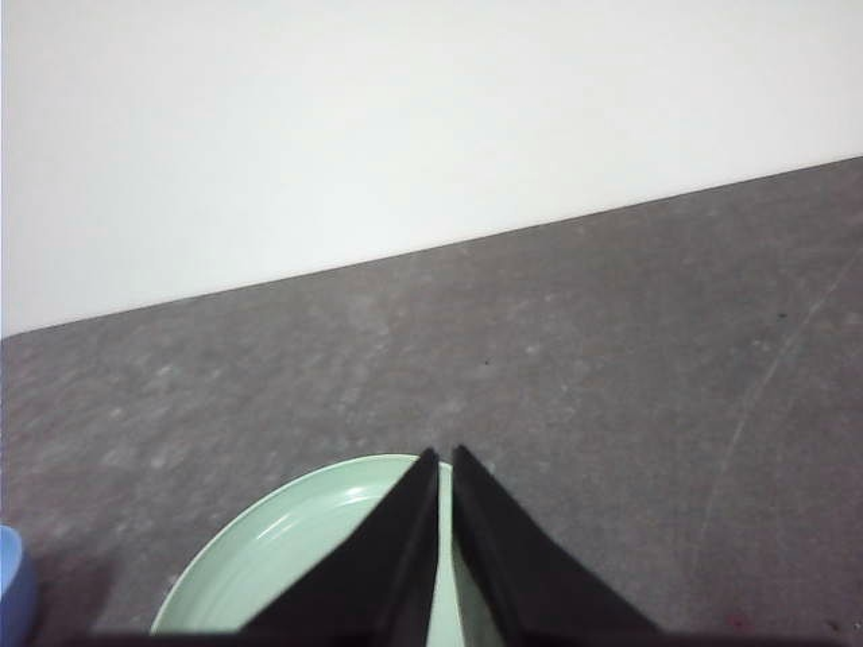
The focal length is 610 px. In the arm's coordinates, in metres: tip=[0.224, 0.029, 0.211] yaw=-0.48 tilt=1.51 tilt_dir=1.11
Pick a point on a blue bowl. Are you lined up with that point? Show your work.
Blue bowl: pixel (15, 582)
Going straight down, the gripper lands: below the image
Offset right in the image ≈ -0.298 m
Offset up in the image ≈ 0.155 m
Image right, in the arm's axes = (cos(yaw), sin(yaw)) = (cos(-0.48), sin(-0.48)) = (0.887, -0.462)
Image up, in the arm's axes = (-sin(yaw), cos(yaw)) = (0.462, 0.887)
Move = offset right × image right + offset up × image up = -0.298 × (0.887, -0.462) + 0.155 × (0.462, 0.887) = (-0.193, 0.275) m
Target = tip + move = (0.224, 0.029) + (-0.193, 0.275) = (0.031, 0.304) m
Distance to move = √((-0.193)² + 0.275²) = 0.336 m
Lined up (within 0.02 m)? 0.336 ≥ 0.02, so no
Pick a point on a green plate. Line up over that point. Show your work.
Green plate: pixel (291, 560)
Going straight down, the gripper lands: below the image
Offset right in the image ≈ -0.154 m
Offset up in the image ≈ 0.179 m
Image right, in the arm's axes = (cos(yaw), sin(yaw)) = (cos(-0.48), sin(-0.48)) = (0.887, -0.462)
Image up, in the arm's axes = (-sin(yaw), cos(yaw)) = (0.462, 0.887)
Move = offset right × image right + offset up × image up = -0.154 × (0.887, -0.462) + 0.179 × (0.462, 0.887) = (-0.054, 0.230) m
Target = tip + move = (0.224, 0.029) + (-0.054, 0.230) = (0.170, 0.259) m
Distance to move = √((-0.054)² + 0.230²) = 0.236 m
Lined up to begin with (within 0.02 m)? 0.236 ≥ 0.02, so no
